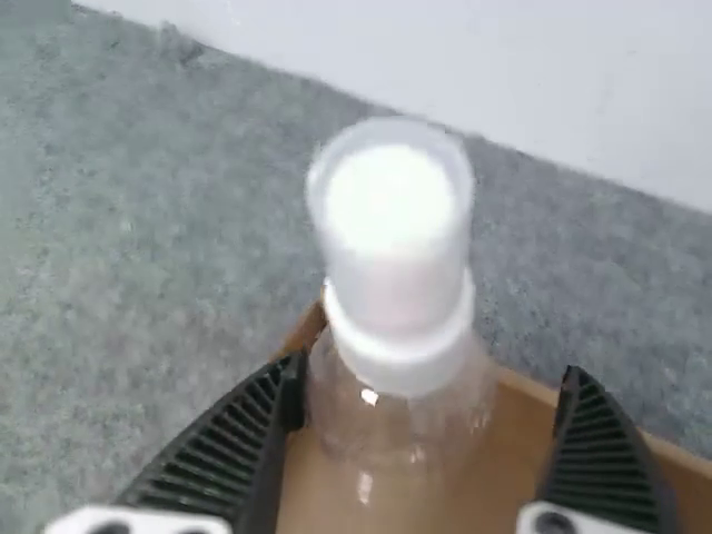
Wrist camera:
How much farther point <366, 67> is than point <616, 482> from the camera: 254 mm.
How much farther point <269, 112> is than point <652, 171> from the camera: 45 mm.
From point <49, 88> to point <366, 67> it is 220 mm.
The image puts point <49, 88> at a depth of 351 mm.
